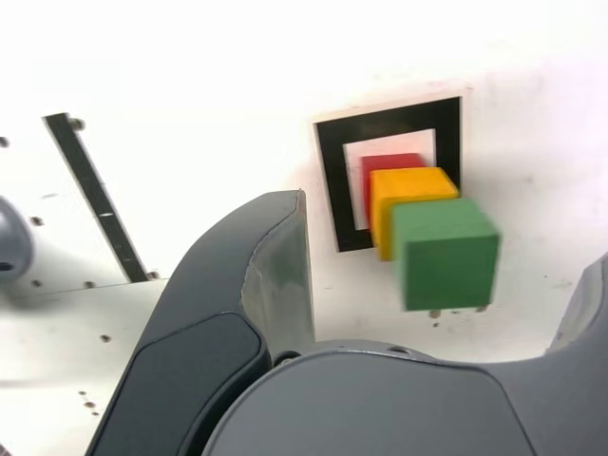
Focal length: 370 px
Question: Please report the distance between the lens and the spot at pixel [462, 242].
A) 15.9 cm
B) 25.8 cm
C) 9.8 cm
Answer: A

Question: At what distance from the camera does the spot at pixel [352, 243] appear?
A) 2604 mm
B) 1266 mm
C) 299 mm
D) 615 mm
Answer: C

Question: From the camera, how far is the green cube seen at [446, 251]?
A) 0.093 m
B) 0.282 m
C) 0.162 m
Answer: C

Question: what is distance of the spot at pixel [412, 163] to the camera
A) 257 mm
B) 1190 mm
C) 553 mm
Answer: A

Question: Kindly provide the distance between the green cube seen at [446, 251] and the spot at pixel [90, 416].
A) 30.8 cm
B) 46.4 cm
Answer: B

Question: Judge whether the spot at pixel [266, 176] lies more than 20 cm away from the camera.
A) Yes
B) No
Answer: A

